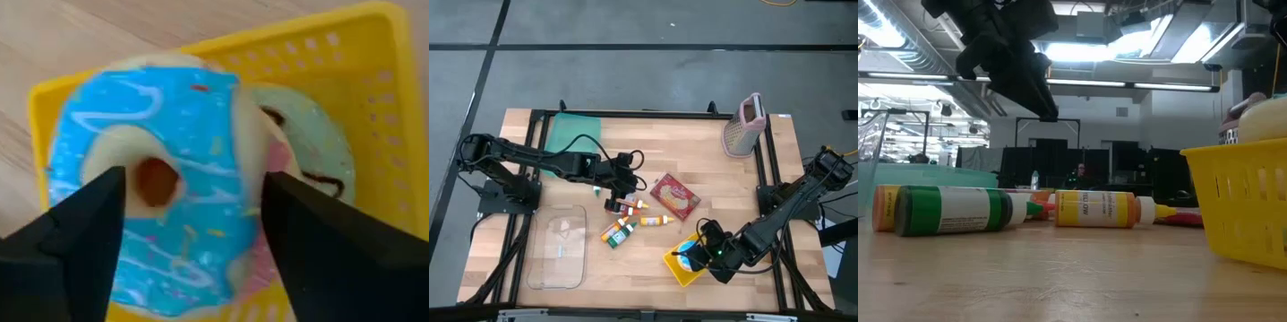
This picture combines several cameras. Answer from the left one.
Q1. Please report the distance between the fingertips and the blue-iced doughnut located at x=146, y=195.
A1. 1.6 cm.

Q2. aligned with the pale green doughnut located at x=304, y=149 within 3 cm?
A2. Nope.

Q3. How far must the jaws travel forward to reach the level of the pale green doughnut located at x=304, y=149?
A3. 2.7 cm.

